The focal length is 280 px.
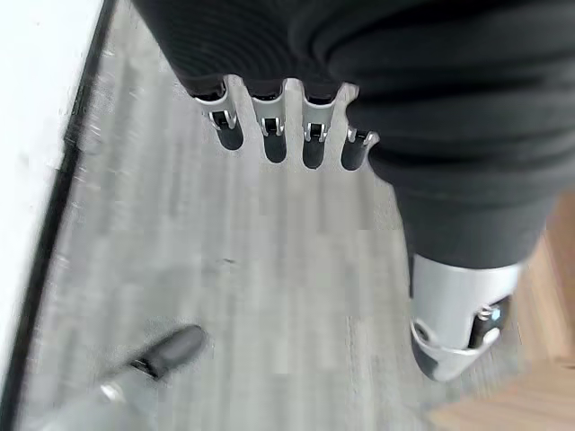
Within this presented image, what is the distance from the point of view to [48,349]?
1.552 ft

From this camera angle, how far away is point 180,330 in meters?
0.53

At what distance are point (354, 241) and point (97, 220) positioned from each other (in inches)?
22.27

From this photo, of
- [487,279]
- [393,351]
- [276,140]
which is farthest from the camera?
[393,351]

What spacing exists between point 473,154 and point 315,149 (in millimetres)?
138

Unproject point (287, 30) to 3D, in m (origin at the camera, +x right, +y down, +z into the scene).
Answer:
(-0.001, -0.043, 0.061)

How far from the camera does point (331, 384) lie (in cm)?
59.5

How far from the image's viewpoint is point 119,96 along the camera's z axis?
648mm

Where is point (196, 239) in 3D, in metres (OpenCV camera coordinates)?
(-0.206, 0.018, 0.596)

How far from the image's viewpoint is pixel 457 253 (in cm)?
6.5

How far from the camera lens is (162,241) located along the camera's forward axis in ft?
1.89

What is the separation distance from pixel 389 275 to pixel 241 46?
2.372 feet

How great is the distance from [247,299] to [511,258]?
1.862 ft

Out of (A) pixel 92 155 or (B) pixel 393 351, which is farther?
(B) pixel 393 351

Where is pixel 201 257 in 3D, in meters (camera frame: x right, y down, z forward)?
(-0.192, 0.055, 0.589)

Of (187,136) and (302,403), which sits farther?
(187,136)

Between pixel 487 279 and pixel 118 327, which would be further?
pixel 118 327

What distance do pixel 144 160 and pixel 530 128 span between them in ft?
2.26

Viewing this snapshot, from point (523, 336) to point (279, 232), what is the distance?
75.9 cm

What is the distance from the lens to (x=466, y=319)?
2.89 inches

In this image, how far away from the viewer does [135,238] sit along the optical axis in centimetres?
56.0

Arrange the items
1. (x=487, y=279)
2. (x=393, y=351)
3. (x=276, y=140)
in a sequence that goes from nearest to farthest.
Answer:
(x=487, y=279), (x=276, y=140), (x=393, y=351)

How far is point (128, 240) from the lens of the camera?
0.56 metres
